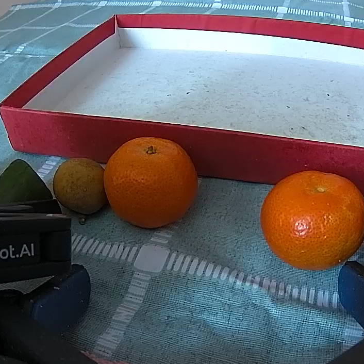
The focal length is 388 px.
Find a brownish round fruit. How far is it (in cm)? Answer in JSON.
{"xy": [80, 185], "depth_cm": 17.5}
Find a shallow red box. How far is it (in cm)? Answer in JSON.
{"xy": [219, 150], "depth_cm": 18.9}
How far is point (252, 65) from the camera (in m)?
0.320
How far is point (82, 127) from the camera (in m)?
0.198
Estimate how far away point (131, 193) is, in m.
0.164
